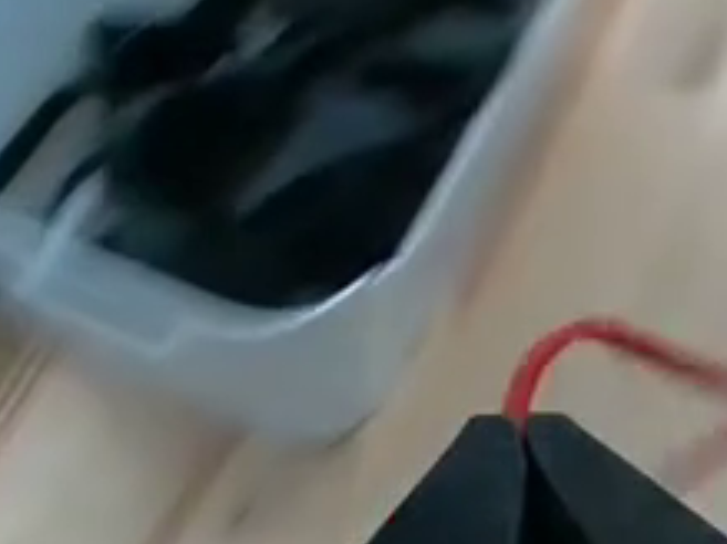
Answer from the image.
The spot at pixel column 157, row 346 is at a depth of 27.1 centimeters.
Along the camera's viewing axis, the spot at pixel column 340, row 140 is 29.2 centimeters out.
From the look of it, the spot at pixel column 363, row 200 is 29.6 centimeters from the camera.
As the crow flies, the spot at pixel column 370, row 346 to the spot at pixel column 157, row 346 is 5.3 centimeters.
The spot at pixel column 1, row 459 appears at a camera distance of 31.5 centimeters.
Relative to the camera, the spot at pixel column 370, row 346 sits at a depth of 27.4 centimeters.
The distance from the camera to the spot at pixel column 127, row 127 is 29.4 centimeters.
The distance of the spot at pixel column 363, row 200 from the spot at pixel column 1, row 459 is about 12.8 centimeters.
